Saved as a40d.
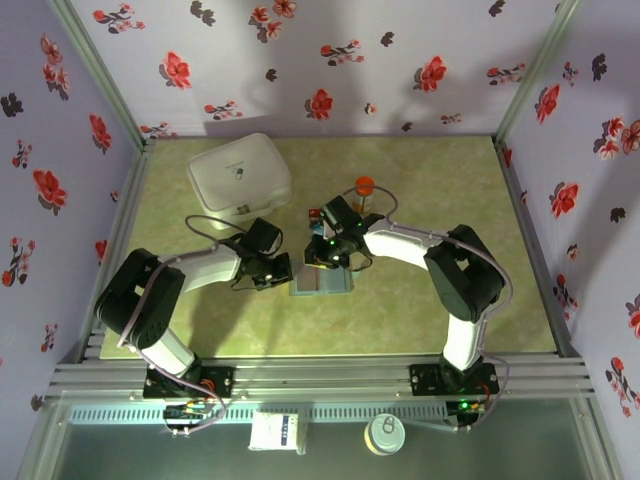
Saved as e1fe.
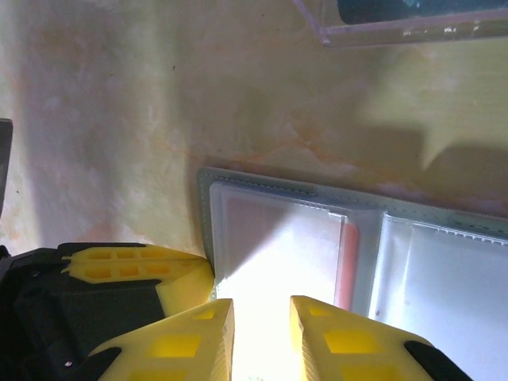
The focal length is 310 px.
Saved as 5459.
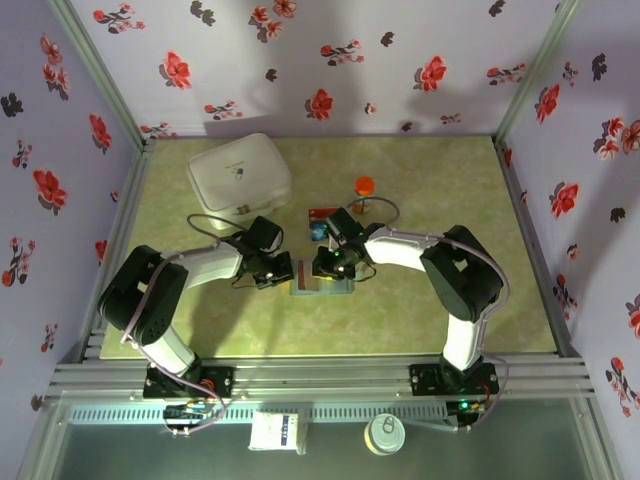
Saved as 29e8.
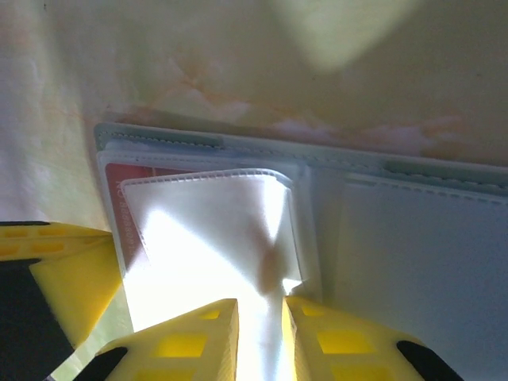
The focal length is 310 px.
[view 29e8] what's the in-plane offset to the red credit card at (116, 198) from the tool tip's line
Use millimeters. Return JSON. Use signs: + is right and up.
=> {"right_mm": -53, "up_mm": 23}
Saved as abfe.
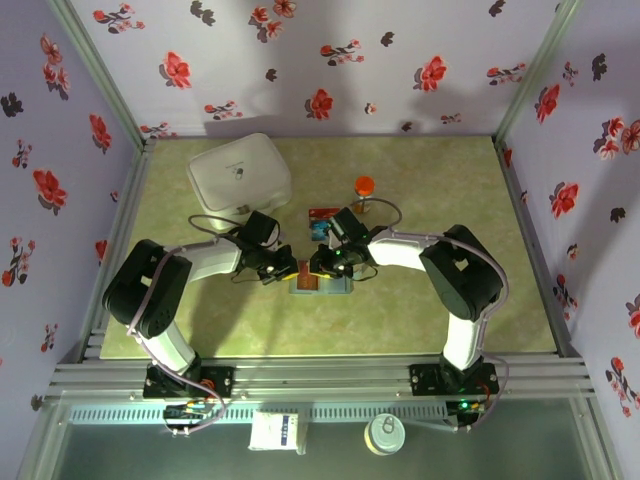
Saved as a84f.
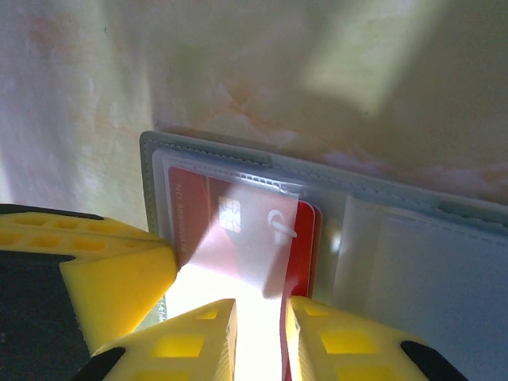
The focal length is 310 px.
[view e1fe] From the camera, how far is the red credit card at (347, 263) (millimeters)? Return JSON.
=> {"value_mm": 111}
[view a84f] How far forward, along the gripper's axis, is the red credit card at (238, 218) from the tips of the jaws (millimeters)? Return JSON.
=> {"value_mm": 13}
